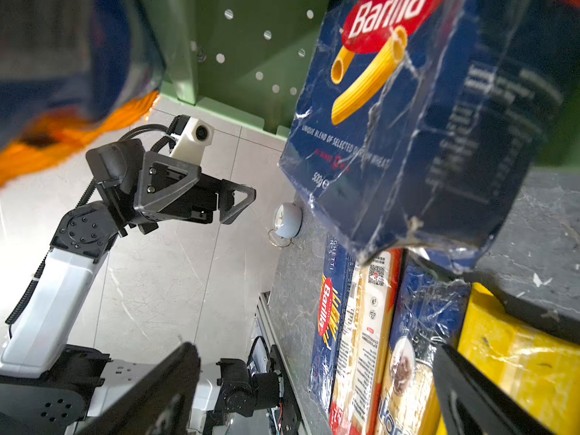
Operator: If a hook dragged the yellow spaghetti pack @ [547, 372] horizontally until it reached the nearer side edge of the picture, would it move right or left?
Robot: Right.
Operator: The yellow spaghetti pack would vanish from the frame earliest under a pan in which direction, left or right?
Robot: Left.
